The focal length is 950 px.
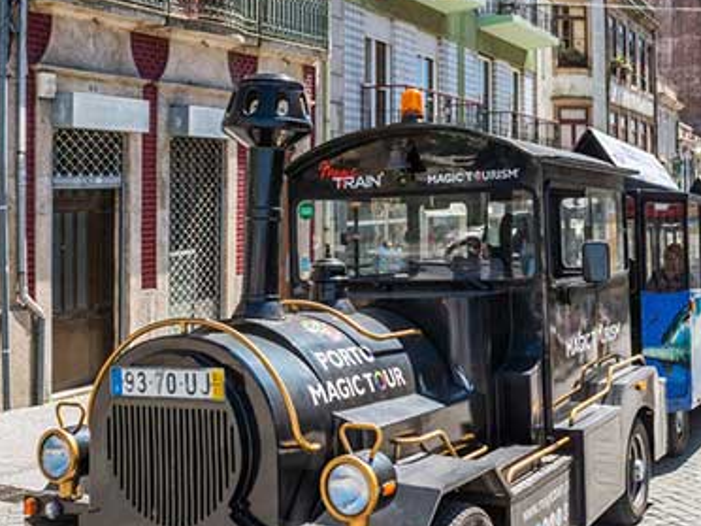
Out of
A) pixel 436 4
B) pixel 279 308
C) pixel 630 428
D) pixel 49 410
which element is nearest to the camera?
pixel 279 308

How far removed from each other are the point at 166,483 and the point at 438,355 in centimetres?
179

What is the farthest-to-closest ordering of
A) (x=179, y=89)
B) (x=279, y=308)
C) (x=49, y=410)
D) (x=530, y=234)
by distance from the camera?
(x=179, y=89) → (x=49, y=410) → (x=530, y=234) → (x=279, y=308)

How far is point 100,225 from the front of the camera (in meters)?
13.4

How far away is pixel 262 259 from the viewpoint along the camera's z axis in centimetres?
475

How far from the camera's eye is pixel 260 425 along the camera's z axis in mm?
3993

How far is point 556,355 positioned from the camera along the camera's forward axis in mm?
5736

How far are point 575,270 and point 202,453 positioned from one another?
2.97 metres

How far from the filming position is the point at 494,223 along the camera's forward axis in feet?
18.8

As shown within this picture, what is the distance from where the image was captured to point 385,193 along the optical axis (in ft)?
19.8

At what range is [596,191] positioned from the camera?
6706mm

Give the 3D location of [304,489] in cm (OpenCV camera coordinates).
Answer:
(-20, 98, 412)

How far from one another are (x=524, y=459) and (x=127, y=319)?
9315 millimetres

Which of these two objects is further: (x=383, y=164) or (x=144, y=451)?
(x=383, y=164)

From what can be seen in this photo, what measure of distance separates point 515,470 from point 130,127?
9525mm

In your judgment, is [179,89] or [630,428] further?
[179,89]

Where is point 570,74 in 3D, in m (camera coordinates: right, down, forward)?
(7.50, -6.43, 32.50)

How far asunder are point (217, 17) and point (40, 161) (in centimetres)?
377

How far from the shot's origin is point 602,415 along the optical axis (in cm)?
613

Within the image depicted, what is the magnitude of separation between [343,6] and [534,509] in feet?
48.2

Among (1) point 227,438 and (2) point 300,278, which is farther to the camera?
(2) point 300,278

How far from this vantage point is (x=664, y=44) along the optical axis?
5515 cm

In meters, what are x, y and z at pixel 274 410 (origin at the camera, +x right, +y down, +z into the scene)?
(-0.32, 0.62, 4.00)
